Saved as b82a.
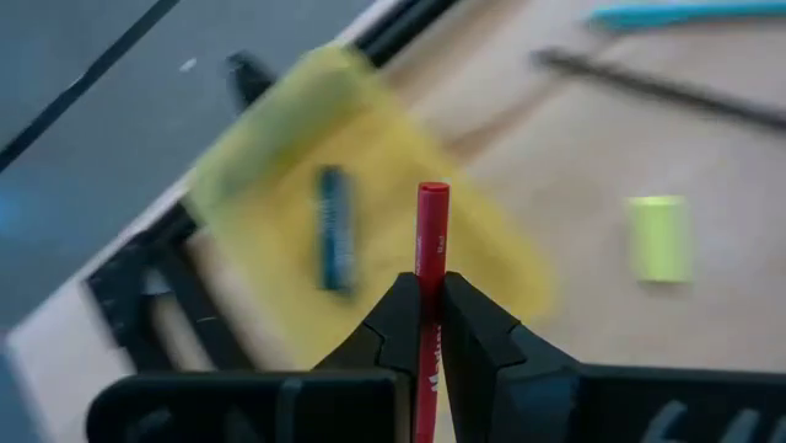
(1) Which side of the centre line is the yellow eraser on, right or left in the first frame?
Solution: Right
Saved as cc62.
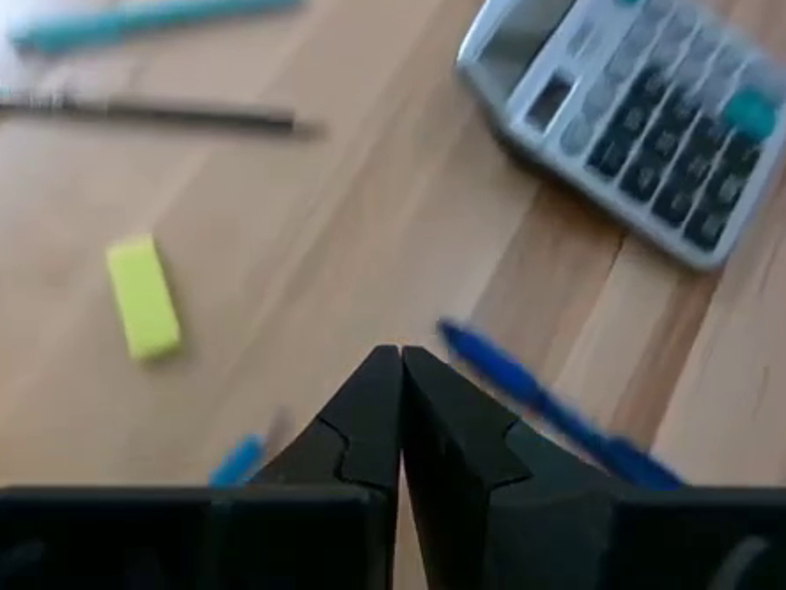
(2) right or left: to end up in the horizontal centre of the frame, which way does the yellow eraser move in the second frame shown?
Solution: Right
